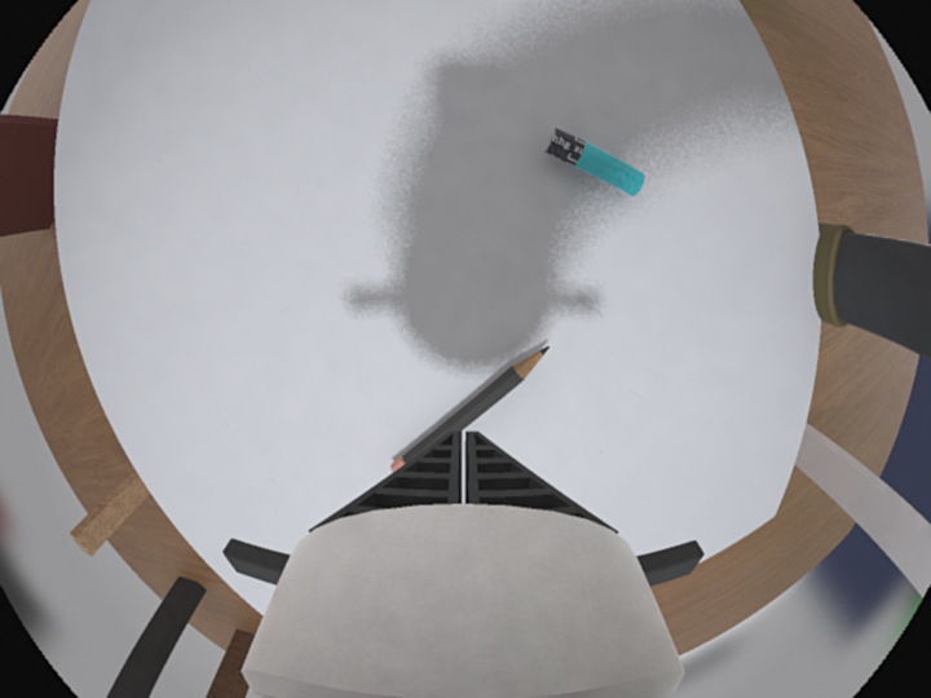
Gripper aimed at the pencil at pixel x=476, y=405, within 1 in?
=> yes
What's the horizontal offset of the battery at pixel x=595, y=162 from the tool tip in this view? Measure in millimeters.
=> 61 right
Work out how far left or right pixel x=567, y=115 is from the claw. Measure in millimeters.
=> 52 right
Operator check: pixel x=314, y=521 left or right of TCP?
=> left
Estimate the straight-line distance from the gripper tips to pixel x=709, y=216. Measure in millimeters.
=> 185
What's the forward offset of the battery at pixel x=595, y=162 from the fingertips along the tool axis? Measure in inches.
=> 2.0
